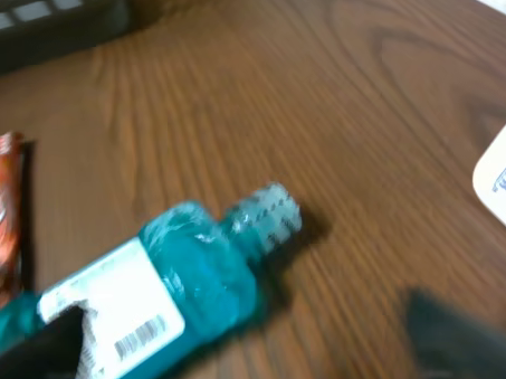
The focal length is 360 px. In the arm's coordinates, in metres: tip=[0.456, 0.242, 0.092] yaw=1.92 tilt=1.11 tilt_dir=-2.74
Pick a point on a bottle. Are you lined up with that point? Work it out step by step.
Bottle: pixel (168, 291)
Spot straight below the gripper: below the image
Gap right in the image ≈ -0.038 m
Gap up in the image ≈ 0.036 m
Image right, in the arm's axes = (cos(yaw), sin(yaw)) = (cos(1.92), sin(1.92)) = (-0.342, 0.940)
Image up, in the arm's axes = (-sin(yaw), cos(yaw)) = (-0.940, -0.342)
Move = gap right · image right + gap up · image up = -0.038 · (-0.342, 0.940) + 0.036 · (-0.940, -0.342) = (-0.021, -0.048) m
New position = tip + move = (0.456, 0.242) + (-0.021, -0.048) = (0.435, 0.194) m
Length of the move = √((-0.021)² + (-0.048)²) = 0.052 m
Lined up (within 0.02 m)? 0.052 ≥ 0.02, so no
